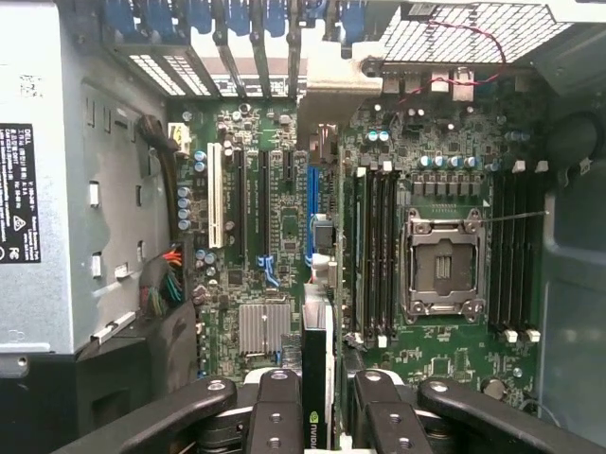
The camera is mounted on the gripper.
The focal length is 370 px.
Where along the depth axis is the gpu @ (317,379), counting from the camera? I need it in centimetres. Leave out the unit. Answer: 12.1
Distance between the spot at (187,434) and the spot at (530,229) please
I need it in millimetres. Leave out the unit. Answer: 338
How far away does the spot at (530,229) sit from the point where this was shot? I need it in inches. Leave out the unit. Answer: 13.0
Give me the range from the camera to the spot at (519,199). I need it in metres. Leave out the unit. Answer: 0.326
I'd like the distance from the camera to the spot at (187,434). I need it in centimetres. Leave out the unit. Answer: 8.9
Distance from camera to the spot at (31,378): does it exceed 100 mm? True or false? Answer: True.
